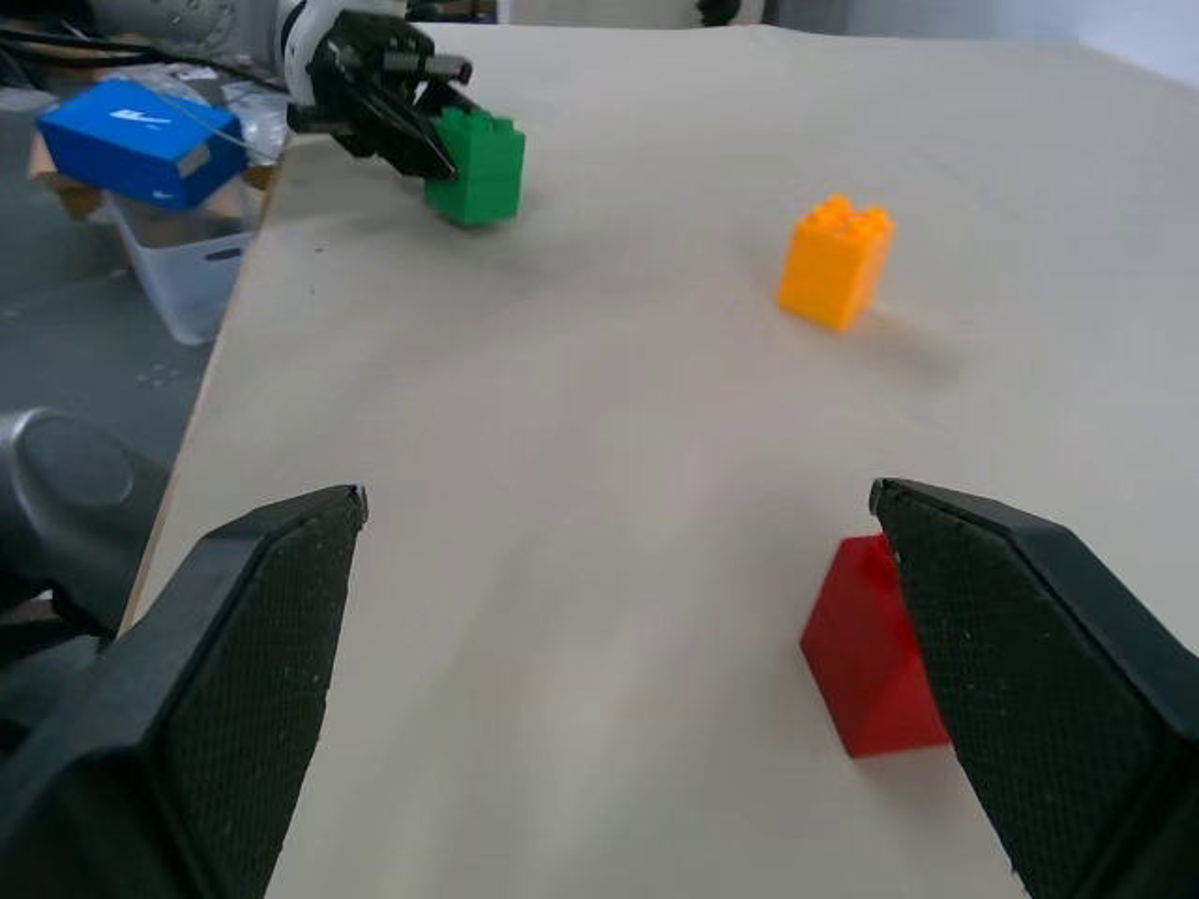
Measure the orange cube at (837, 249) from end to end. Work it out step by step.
True span ≈ 4.5 cm
Opposite edges: (816, 322), (851, 207)
Span in pixels = sqrt((851 - 816)^2 + (322 - 207)^2) = 120 px
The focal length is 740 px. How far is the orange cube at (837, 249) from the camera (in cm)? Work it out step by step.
Distance from the camera = focal length * true span / span in pixels = 740 * 4.5 / 120 = 27.8 cm
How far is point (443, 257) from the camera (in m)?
0.326
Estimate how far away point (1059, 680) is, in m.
0.065
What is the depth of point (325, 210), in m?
0.351
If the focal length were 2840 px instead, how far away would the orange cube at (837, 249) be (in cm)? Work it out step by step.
Distance from the camera = focal length * true span / span in pixels = 2840 * 4.5 / 120 = 106.5 cm
